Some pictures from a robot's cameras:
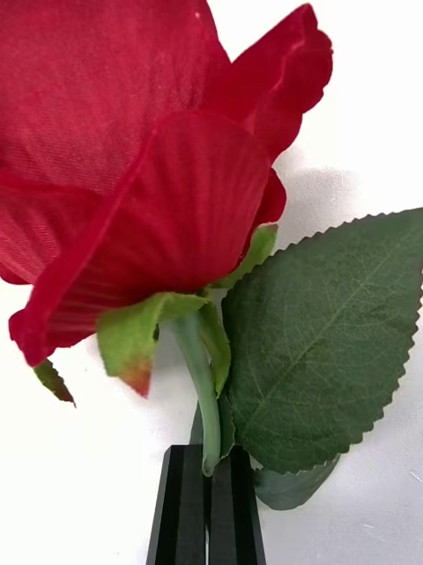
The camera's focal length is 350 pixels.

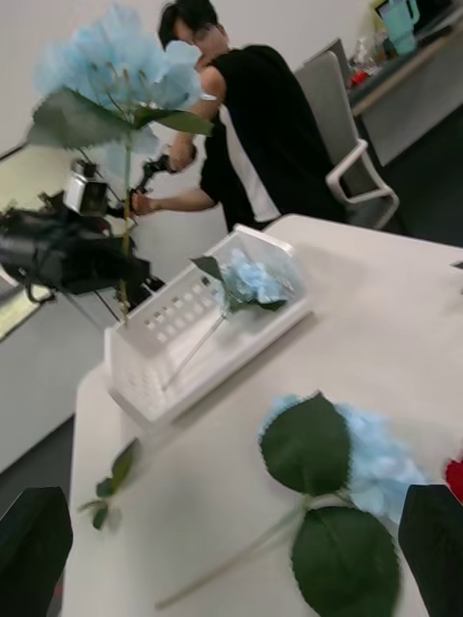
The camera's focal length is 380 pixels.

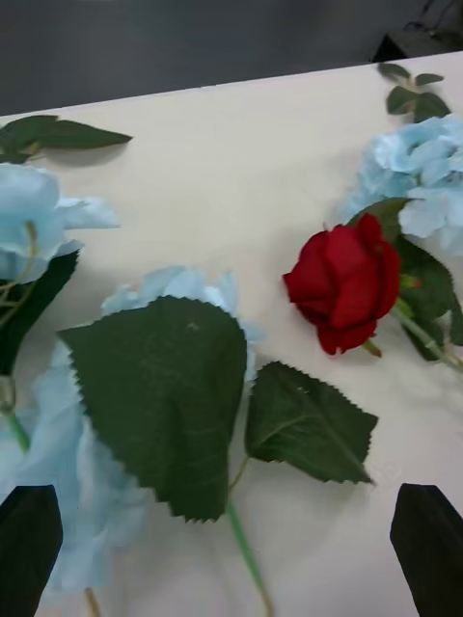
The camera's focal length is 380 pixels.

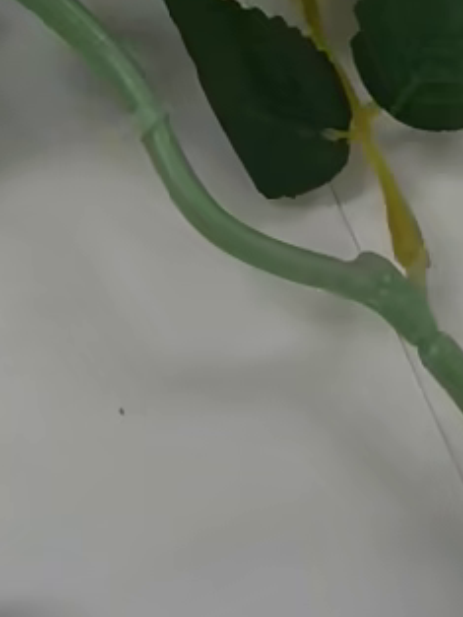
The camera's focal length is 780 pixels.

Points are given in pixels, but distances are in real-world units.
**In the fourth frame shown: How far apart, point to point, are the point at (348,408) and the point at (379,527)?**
0.8 in.

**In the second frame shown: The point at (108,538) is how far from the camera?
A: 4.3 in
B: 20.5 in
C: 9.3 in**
B

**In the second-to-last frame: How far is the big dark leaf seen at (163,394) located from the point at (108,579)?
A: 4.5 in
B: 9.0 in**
A

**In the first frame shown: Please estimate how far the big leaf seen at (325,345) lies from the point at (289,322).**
0.4 in.

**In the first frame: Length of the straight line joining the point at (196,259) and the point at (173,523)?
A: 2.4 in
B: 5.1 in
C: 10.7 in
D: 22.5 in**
A

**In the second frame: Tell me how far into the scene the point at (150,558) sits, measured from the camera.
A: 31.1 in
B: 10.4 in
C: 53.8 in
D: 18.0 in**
D

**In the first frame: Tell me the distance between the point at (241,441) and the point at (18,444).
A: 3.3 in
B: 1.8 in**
A

